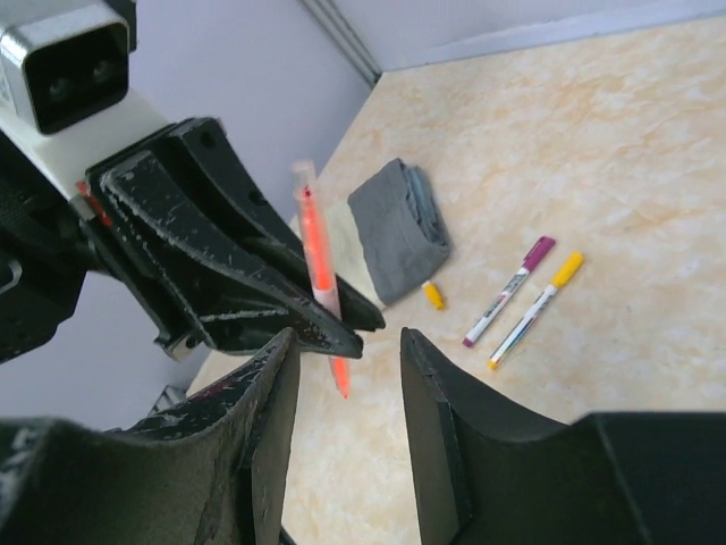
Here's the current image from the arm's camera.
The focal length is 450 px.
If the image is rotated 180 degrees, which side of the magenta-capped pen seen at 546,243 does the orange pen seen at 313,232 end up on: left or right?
right
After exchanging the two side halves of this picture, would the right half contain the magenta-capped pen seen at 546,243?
no
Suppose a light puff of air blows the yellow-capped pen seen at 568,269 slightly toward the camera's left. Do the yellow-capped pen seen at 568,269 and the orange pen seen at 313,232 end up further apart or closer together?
closer together
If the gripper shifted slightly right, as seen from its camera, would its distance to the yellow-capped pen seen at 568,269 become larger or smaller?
smaller
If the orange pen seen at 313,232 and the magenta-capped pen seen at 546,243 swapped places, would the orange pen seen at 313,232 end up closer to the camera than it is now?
no
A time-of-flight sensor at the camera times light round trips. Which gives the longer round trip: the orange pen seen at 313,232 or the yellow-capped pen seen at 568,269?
the yellow-capped pen
